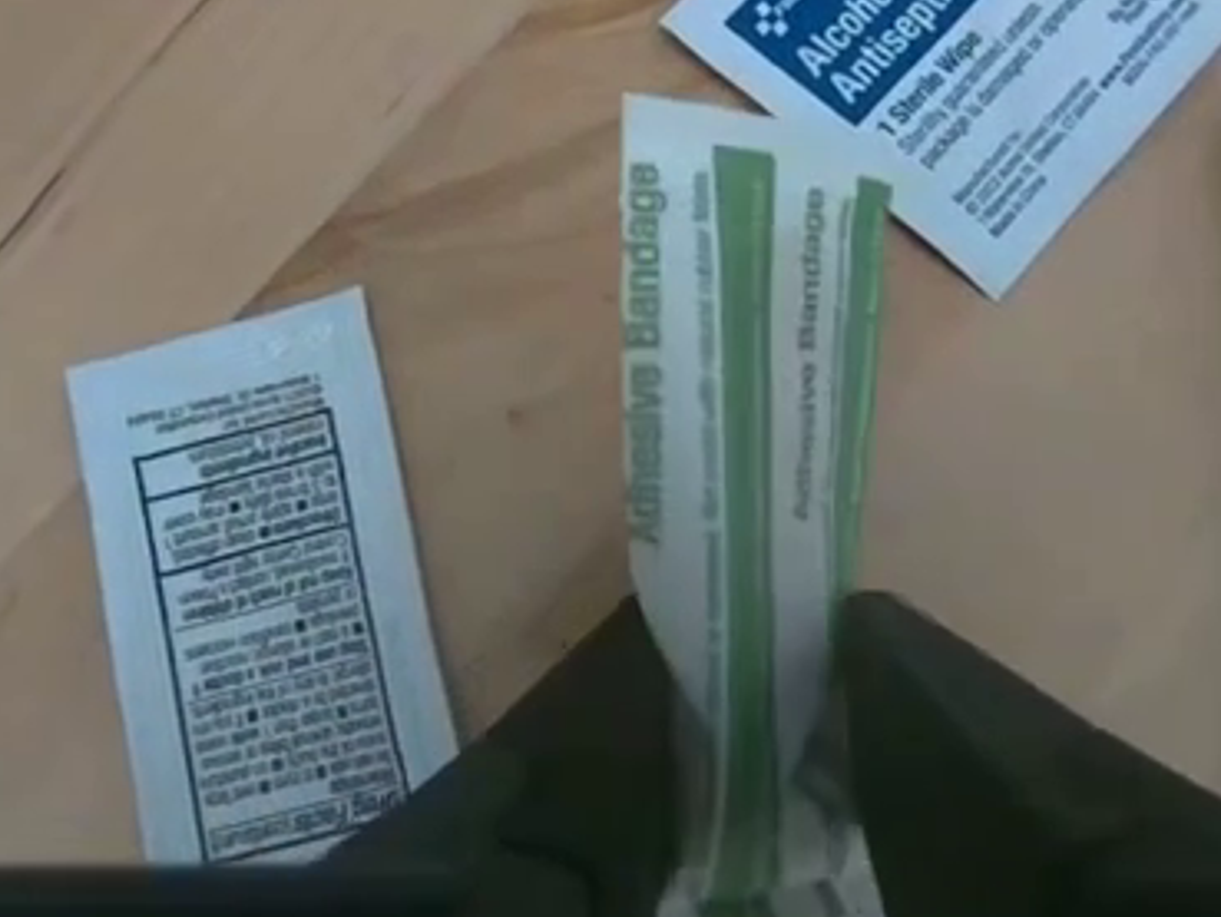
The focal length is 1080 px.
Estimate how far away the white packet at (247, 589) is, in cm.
11.1
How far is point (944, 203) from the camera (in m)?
0.120
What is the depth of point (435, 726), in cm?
10.9
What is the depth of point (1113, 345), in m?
0.118
